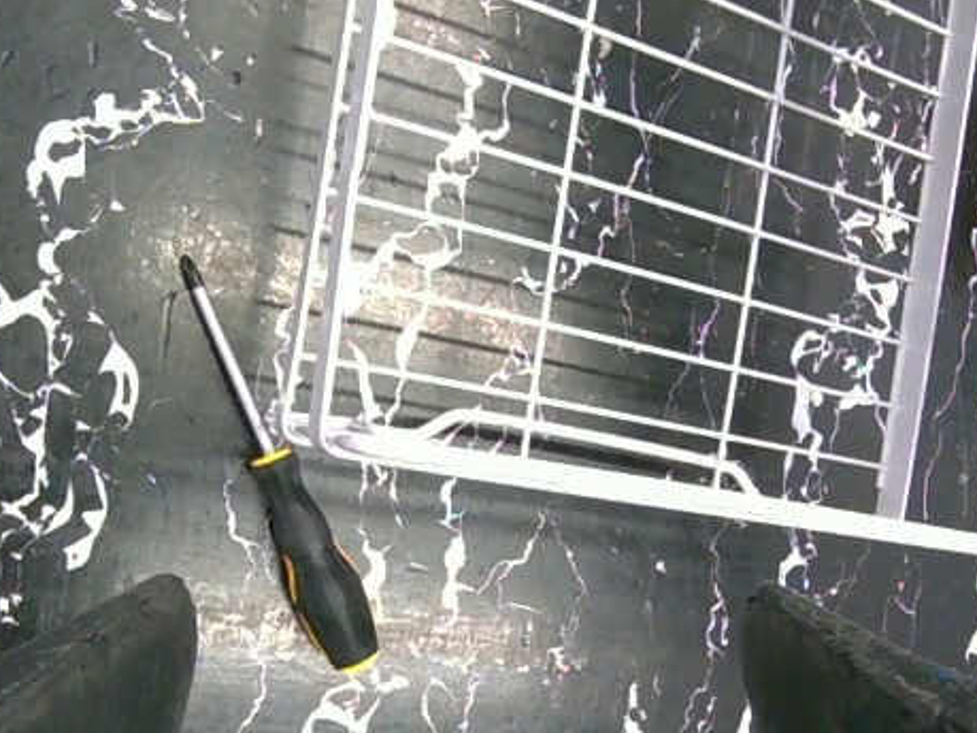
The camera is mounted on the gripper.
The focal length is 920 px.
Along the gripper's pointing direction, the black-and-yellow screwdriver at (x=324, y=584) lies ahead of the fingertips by 3.9 inches.
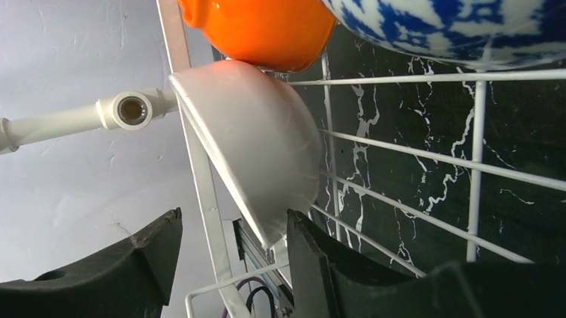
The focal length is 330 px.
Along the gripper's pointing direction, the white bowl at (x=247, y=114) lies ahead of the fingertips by 1.1 inches.
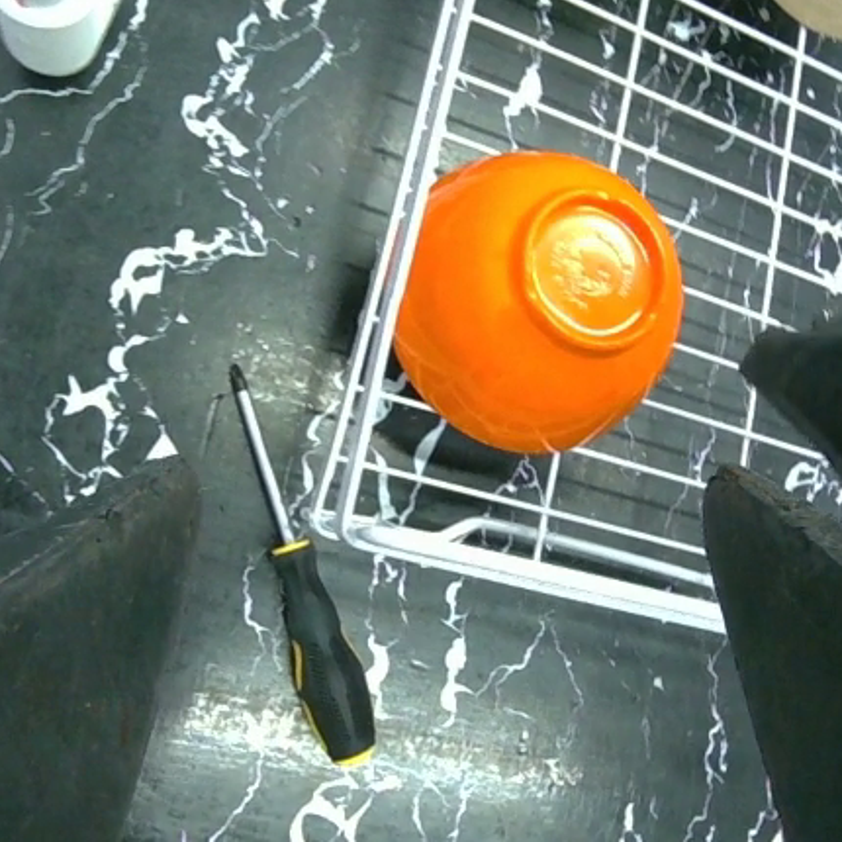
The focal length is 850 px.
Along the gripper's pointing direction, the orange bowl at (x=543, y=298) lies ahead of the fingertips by 4.4 inches.
